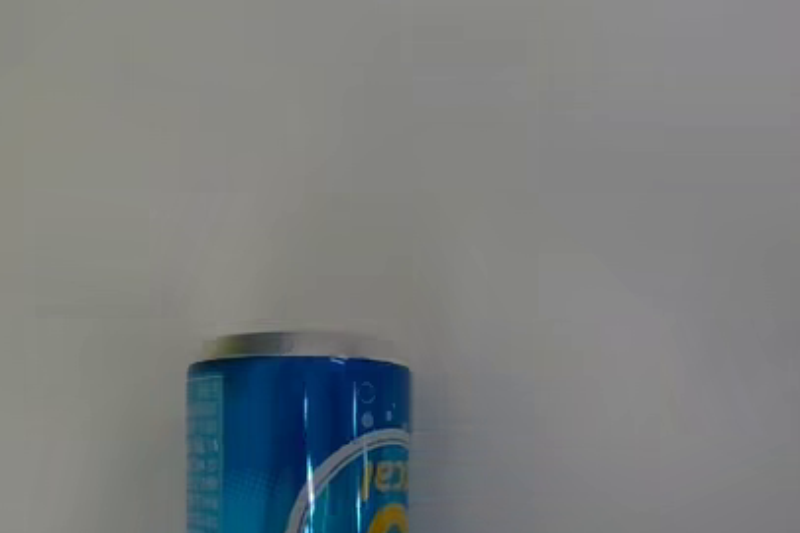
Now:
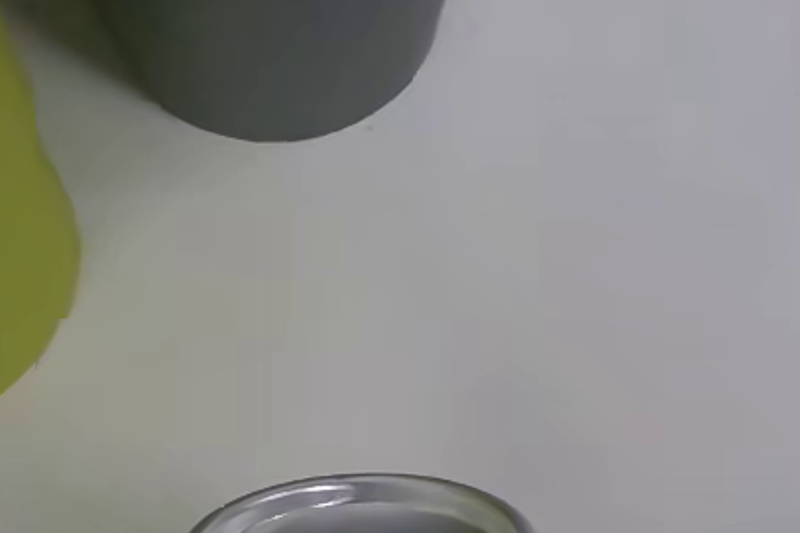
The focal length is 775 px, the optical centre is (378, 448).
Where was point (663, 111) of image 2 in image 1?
out of view
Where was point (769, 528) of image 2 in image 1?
out of view
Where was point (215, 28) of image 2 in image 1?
out of view
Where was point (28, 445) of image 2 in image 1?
out of view
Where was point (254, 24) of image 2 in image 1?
out of view
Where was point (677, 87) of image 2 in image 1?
out of view
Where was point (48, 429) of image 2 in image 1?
out of view
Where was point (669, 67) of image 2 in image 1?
out of view
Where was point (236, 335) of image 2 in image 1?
out of view
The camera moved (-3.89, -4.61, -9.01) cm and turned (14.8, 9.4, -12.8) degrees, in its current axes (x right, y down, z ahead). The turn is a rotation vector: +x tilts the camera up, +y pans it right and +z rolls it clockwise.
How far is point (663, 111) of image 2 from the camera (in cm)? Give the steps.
In image 1: out of view, so can't triangulate
Depth by eye ≈ 37.1 cm
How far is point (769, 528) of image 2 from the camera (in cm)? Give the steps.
In image 1: out of view, so can't triangulate
Depth by eye ≈ 30.5 cm
